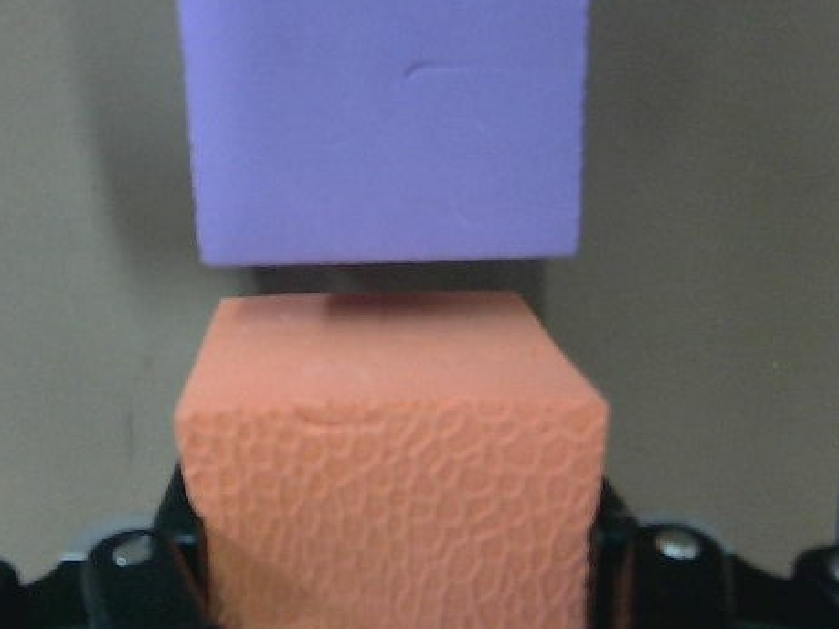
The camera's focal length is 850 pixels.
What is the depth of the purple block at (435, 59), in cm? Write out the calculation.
Real size: about 5.7 cm
Edges: (184, 66), (584, 55)
Size in pixels = sqrt((584 - 184)^2 + (66 - 55)^2) = 400 px
Depth = focal length * real size / size in pixels = 850 * 5.7 / 400 = 12.1 cm
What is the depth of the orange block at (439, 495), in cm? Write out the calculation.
Real size: about 5.7 cm
Edges: (191, 495), (596, 495)
Size in pixels = 596 - 191 = 405 px
Depth = focal length * real size / size in pixels = 850 * 5.7 / 405 = 12.0 cm
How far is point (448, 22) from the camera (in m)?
0.120
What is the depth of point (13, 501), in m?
0.202
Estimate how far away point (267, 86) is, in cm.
12.2
